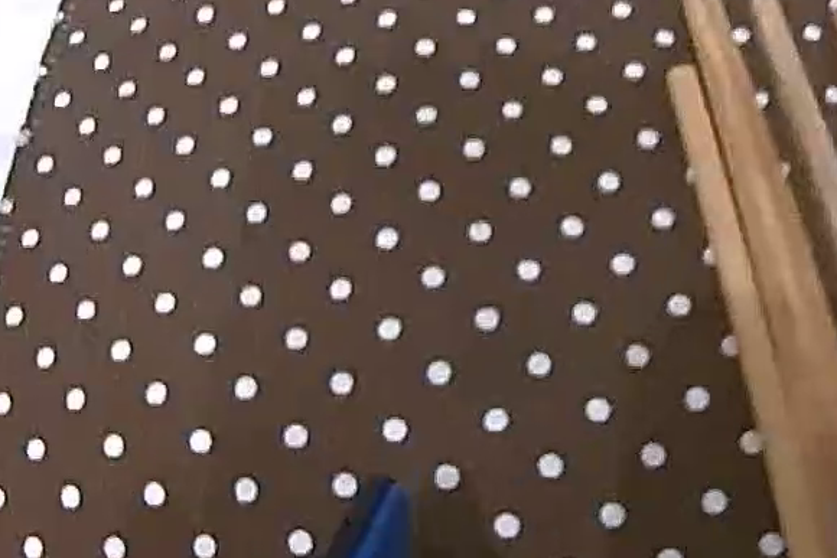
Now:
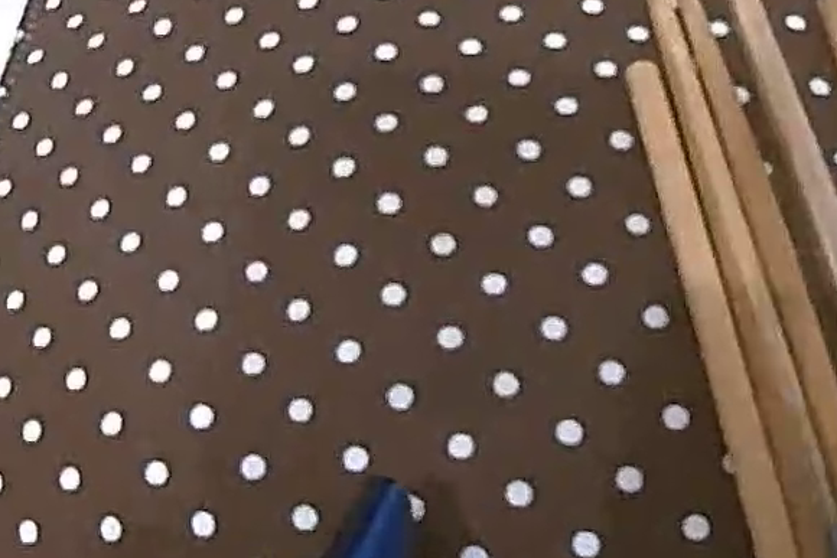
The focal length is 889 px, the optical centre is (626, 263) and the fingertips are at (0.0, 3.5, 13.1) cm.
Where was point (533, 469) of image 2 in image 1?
[564, 443]
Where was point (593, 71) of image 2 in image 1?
[622, 72]
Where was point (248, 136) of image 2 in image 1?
[291, 122]
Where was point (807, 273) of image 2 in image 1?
[822, 269]
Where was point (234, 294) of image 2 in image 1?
[277, 273]
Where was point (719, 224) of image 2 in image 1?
[750, 216]
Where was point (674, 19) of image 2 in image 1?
[707, 21]
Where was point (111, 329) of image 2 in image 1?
[156, 303]
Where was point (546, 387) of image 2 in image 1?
[576, 367]
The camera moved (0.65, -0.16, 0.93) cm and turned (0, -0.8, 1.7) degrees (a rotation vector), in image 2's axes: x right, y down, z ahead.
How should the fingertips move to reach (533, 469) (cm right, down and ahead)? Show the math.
Same point in image 1: (564, 443)
Lens distortion: small
Corrected for the turn = (564, 443) rotated by (0, 0.8, -1.7) degrees = (582, 444)
Parallax in x = 582 - 533 = 49 px
Pixels from centre = 582 - 626 = -44 px
Depth = (focal length * move right - pixels from centre * move ahead) / parallax = (889 * 0.65 - (-44) * 0.93) / 49 = (577.85 - (-40.92)) / 49 = 618.77 / 49 = 12.6 cm
Right of the camera = (x - centre x) * depth / focal length = (533 - 626) * 12.6 / 889 = -1.3 cm
Down from the camera = (y - centre y) * depth / focal length = (469 - 263) * 12.6 / 889 = 2.9 cm
Offset = (right, down, depth) - fingertips = (-1.3, 2.9, 12.6) - (0.0, 3.5, 13.1) = (-1.3, -0.6, -0.5) cm
Is that point where the fingertips would close? yes
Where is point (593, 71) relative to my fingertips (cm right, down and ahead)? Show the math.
Same point in image 1: (622, 72)
Lens distortion: small
Corrected for the turn = (622, 72) rotated by (0, 0.8, -1.7) degrees = (629, 72)
Parallax in x = 629 - 593 = 36 px
Pixels from centre = 629 - 626 = 3 px
Depth = (focal length * move right - pixels from centre * move ahead) / parallax = (889 * 0.65 - 3 * 0.93) / 36 = (577.85 - 2.79) / 36 = 575.06 / 36 = 16.0 cm
Right of the camera = (x - centre x) * depth / focal length = (593 - 626) * 16.0 / 889 = -0.6 cm
Down from the camera = (y - centre y) * depth / focal length = (71 - 263) * 16.0 / 889 = -3.5 cm
Offset = (right, down, depth) - fingertips = (-0.6, -3.5, 16.0) - (0.0, 3.5, 13.1) = (-0.6, -7.0, 2.9) cm
Is that point where the fingertips would close? no
